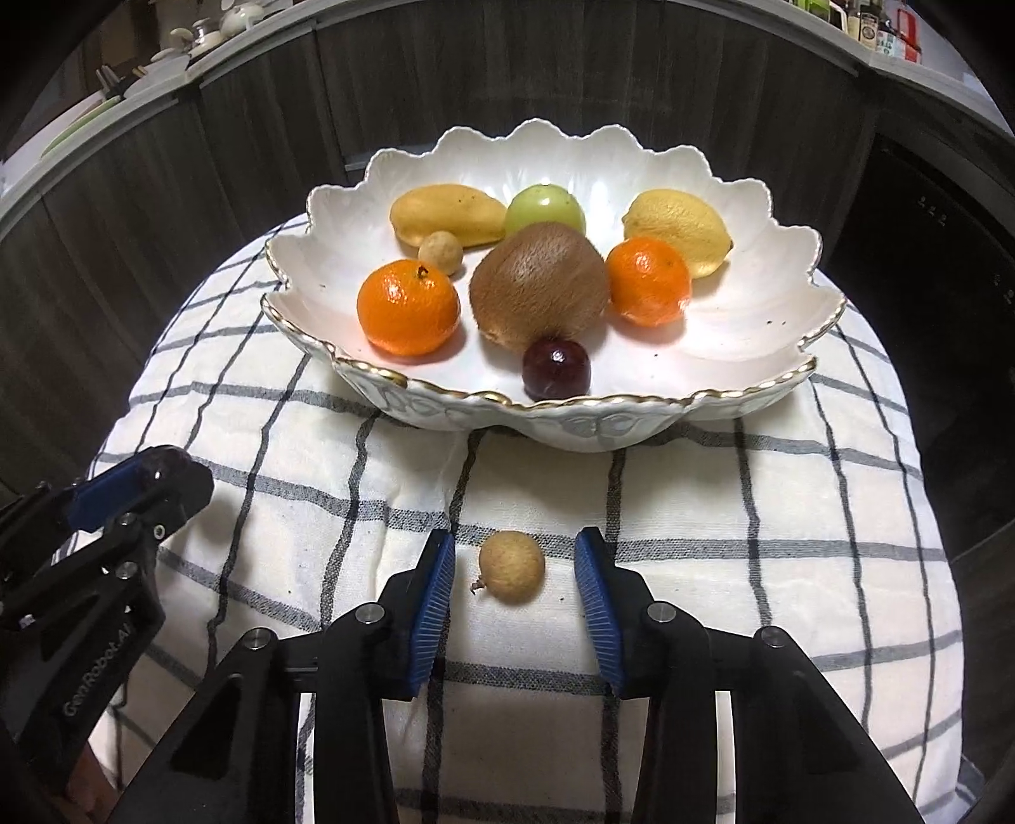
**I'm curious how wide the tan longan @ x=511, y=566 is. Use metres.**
It's about 0.022m across.

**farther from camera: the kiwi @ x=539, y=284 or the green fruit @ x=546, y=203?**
The green fruit is more distant.

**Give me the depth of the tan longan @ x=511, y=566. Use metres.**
That's 0.120m.

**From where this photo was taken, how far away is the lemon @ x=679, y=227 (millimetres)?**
It's about 170mm away.

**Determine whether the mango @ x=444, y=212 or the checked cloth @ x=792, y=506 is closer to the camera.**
It looks like the checked cloth is nearer.

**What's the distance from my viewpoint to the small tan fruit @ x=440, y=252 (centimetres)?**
19.9cm or so.

